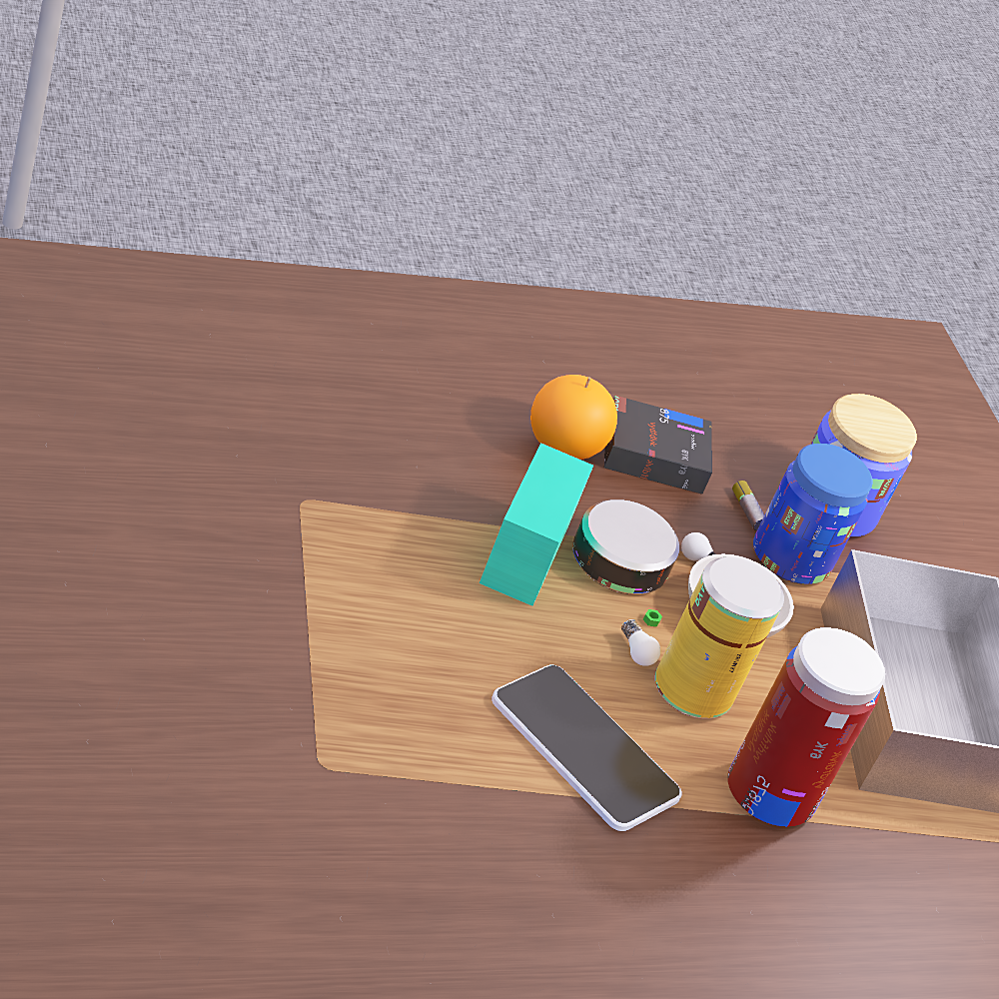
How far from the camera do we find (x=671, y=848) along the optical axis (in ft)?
5.64

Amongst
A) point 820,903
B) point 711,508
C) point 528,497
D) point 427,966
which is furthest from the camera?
point 711,508

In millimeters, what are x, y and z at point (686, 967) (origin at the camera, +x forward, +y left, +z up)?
(1636, -132, -330)

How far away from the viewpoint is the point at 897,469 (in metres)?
2.01

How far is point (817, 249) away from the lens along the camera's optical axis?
12.433ft

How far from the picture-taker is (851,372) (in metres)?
2.26

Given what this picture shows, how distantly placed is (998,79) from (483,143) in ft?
4.04

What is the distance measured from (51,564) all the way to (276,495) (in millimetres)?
212

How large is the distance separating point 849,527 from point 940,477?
251 millimetres

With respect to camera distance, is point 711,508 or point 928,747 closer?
point 928,747

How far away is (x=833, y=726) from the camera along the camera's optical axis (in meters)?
1.69

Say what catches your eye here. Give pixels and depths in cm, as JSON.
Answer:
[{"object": "battery", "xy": [748, 503], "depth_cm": 203.5}, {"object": "bulb", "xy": [696, 546], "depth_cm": 195.7}]

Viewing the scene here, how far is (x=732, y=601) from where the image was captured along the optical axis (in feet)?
5.75

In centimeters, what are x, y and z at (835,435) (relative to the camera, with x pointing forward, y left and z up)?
(200.7, -29.1, 5.6)

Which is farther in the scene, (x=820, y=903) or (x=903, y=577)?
(x=903, y=577)

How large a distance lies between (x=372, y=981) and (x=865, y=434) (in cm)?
71.3

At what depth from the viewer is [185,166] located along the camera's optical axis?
344.9 cm

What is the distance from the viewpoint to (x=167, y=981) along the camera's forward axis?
1502 millimetres
